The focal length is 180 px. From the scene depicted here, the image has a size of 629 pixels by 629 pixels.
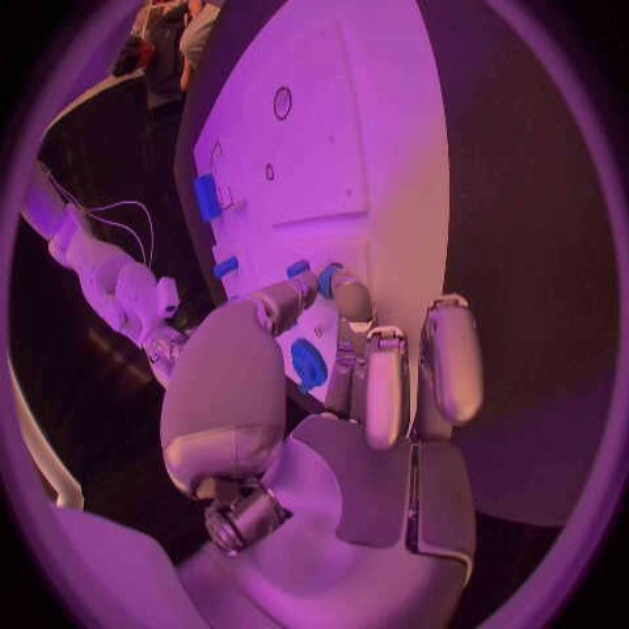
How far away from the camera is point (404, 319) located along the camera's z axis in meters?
0.120

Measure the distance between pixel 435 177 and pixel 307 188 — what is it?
8.9 centimetres

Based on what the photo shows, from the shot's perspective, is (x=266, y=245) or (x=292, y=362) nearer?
(x=266, y=245)

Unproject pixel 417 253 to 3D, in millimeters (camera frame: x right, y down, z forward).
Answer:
(61, -31, 97)

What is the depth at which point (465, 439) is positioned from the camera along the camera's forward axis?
113mm

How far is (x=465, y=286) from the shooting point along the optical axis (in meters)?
0.085

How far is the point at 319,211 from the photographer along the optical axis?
125 mm

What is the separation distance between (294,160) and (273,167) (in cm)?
2.8

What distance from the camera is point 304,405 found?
0.340 meters

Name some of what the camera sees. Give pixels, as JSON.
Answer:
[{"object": "small blue peg", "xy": [328, 278]}]

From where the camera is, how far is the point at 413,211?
0.293ft

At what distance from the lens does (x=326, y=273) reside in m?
0.134

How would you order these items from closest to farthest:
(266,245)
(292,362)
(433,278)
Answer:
(433,278), (266,245), (292,362)

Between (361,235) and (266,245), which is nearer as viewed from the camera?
(361,235)

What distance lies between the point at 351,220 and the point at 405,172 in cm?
4.5

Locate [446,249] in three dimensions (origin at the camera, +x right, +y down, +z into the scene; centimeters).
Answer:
(7.5, -3.1, 8.6)

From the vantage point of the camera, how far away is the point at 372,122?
8.0 cm

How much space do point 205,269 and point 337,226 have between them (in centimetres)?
48.3
